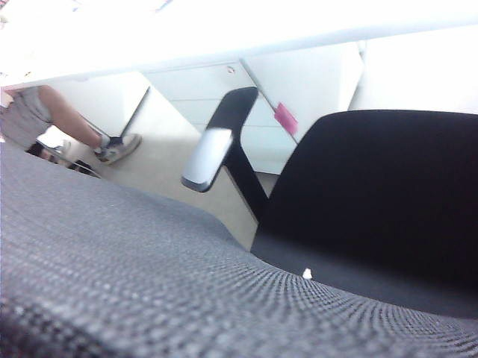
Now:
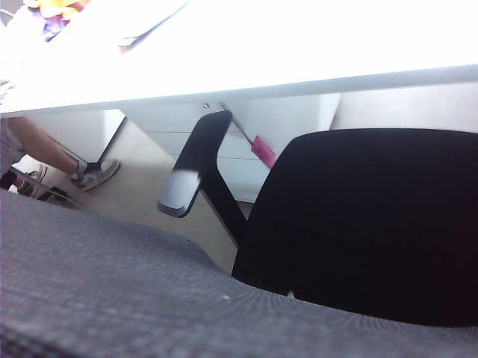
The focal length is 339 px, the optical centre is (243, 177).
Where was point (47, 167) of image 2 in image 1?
[71, 141]
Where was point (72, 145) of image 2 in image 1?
[96, 119]
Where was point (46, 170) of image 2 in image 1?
[70, 144]
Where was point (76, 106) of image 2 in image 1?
[108, 68]
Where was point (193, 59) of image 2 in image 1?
[224, 17]
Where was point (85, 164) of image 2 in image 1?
[108, 138]
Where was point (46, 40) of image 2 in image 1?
[75, 10]
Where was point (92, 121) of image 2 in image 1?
[115, 96]
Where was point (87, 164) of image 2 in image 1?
[110, 138]
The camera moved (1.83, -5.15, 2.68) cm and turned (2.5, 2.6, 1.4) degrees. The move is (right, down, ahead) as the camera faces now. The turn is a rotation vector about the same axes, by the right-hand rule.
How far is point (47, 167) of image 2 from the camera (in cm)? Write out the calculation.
Match in image 1: (71, 141)
Lens distortion: small
Corrected for the turn = (71, 141) rotated by (-2.5, -2.6, -1.4) degrees = (51, 160)
Parallax in y = 160 - 167 = -7 px, too small to triangulate
Depth: about 266.3 cm
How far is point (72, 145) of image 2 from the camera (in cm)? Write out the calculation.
Match in image 1: (96, 119)
Lens distortion: small
Corrected for the turn = (96, 119) rotated by (-2.5, -2.6, -1.4) degrees = (77, 137)
Parallax in y = 137 - 145 = -8 px, too small to triangulate
Depth: about 205.2 cm
